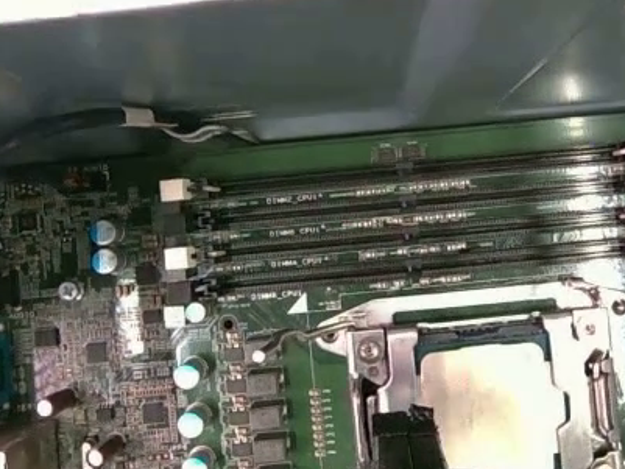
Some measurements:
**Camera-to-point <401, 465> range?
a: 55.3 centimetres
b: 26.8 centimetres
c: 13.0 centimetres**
c

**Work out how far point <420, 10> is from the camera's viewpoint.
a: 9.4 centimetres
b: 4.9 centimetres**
a

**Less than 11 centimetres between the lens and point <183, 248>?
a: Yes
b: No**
b

